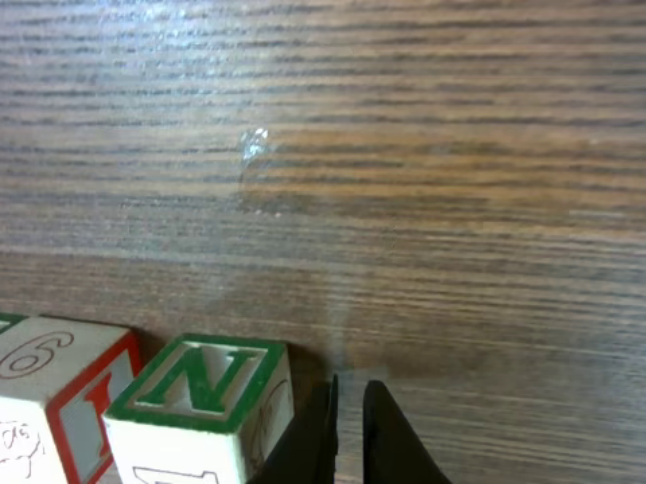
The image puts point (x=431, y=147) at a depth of 81 mm.
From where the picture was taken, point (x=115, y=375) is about 107 mm away.
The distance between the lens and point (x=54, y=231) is 110 mm.
